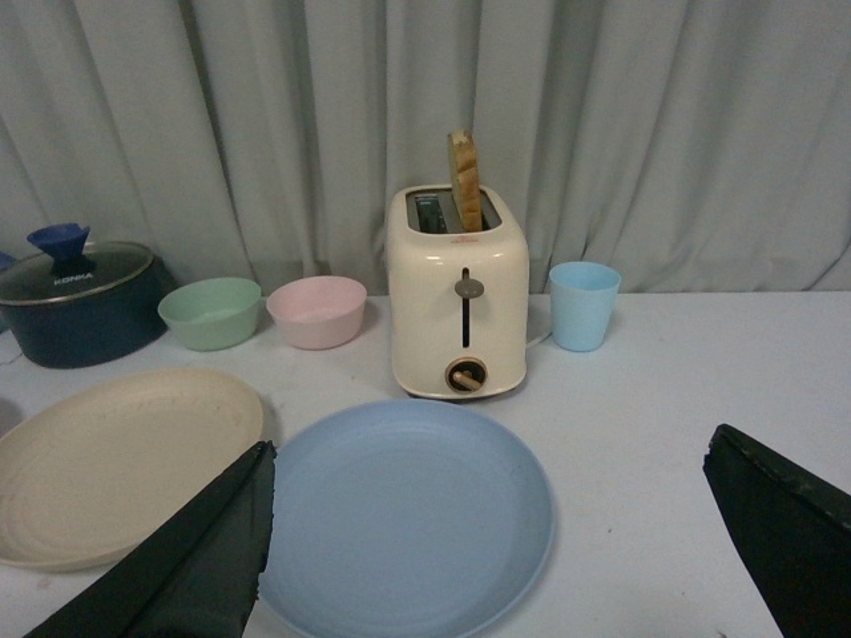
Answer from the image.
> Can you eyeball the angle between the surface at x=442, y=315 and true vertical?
1 deg.
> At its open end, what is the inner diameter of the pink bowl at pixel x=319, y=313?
10.0 cm.
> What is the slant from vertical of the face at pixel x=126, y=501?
89 deg.
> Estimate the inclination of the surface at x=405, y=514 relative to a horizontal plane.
1 deg.
